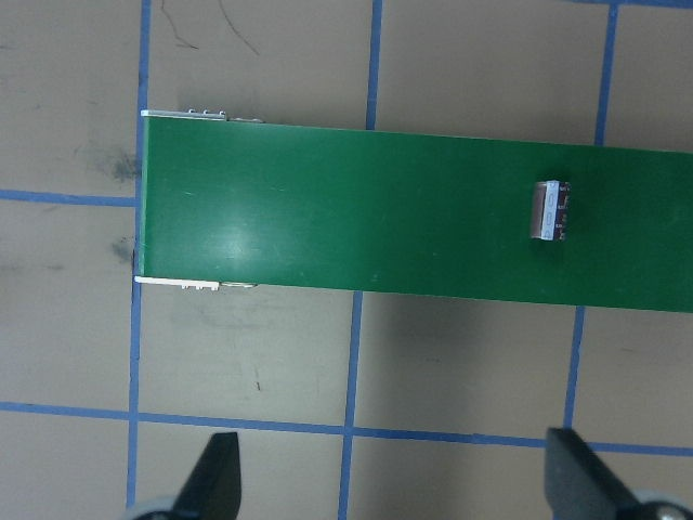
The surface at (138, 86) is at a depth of 53 centimetres.
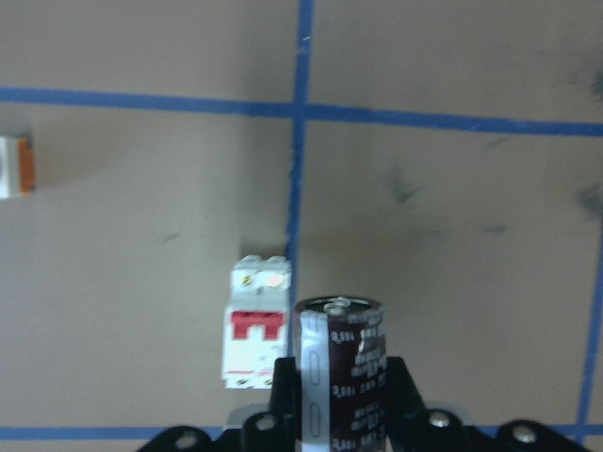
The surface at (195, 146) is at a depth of 30 centimetres.
